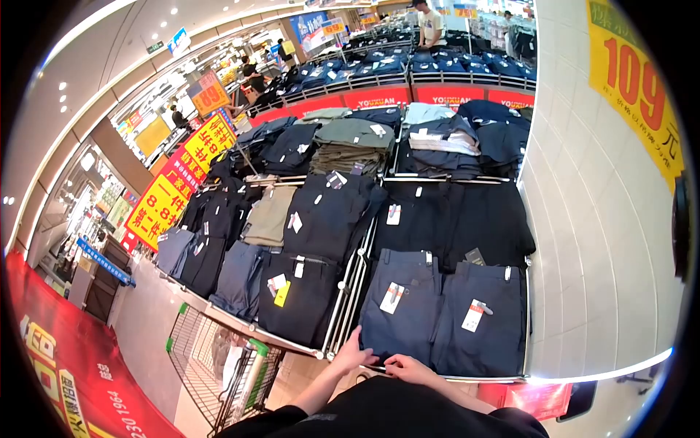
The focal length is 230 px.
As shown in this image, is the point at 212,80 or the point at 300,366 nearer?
the point at 212,80

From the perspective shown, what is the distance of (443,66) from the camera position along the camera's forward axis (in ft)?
5.06

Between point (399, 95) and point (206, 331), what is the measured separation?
2.43 meters

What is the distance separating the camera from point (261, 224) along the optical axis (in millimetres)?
1038

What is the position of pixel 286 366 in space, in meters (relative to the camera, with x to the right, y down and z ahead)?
(-0.434, 0.966, 1.306)

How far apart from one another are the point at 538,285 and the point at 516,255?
0.13 meters

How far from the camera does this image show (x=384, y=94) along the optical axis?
1.85m

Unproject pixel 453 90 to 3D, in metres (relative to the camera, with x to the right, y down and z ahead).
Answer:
(0.933, -1.219, 1.577)

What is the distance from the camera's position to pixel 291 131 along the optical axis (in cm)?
121.3

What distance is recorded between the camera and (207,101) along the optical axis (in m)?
0.84

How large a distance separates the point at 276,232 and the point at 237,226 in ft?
0.91

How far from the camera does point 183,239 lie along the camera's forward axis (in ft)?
3.84

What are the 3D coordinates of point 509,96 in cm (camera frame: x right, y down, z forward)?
(146.0, -118.2, 138.1)

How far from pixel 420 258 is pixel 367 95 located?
6.040 ft

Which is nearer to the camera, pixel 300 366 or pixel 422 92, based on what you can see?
pixel 300 366

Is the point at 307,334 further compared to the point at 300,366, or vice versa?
the point at 300,366

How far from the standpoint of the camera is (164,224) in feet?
3.95

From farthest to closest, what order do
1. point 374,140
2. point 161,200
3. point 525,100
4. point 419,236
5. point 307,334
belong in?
1. point 525,100
2. point 161,200
3. point 374,140
4. point 419,236
5. point 307,334

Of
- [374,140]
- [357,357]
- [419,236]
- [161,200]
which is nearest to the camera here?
[357,357]

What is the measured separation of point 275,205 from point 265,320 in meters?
0.56

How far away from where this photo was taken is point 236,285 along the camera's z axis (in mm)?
845

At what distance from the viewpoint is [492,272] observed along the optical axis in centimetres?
57.5

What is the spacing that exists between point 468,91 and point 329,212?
1.76 metres
